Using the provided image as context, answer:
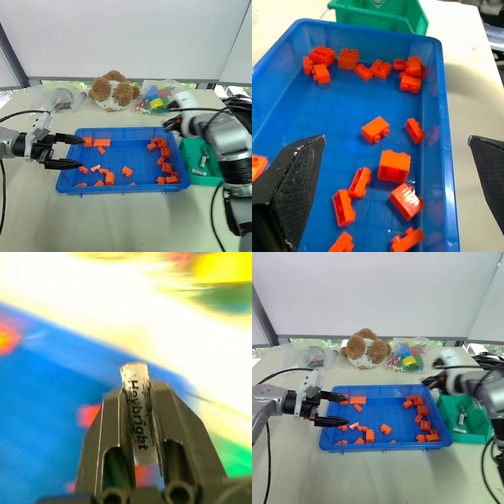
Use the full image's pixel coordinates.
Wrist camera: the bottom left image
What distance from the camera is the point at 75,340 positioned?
24.6 cm

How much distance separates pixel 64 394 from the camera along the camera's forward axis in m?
0.226

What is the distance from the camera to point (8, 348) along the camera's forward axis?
0.776ft

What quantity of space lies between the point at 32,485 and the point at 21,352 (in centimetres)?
14.4

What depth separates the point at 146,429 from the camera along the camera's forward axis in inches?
3.71

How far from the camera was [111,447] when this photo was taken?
2.48 inches

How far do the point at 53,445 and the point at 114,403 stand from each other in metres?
0.148

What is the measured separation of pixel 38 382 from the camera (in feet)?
0.753

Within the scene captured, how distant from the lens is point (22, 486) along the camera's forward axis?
0.183 m

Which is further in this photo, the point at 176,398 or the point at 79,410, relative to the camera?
the point at 79,410

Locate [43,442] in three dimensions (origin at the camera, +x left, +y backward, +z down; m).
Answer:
(0.082, -0.202, 0.064)

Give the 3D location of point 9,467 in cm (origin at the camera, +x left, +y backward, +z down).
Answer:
(10.8, -18.7, 8.3)

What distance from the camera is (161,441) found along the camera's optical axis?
66mm

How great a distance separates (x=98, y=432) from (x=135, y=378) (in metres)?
0.034

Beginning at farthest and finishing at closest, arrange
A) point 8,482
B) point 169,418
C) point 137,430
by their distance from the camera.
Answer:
1. point 8,482
2. point 137,430
3. point 169,418

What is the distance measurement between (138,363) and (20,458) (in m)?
0.166

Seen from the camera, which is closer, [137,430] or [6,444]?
[137,430]
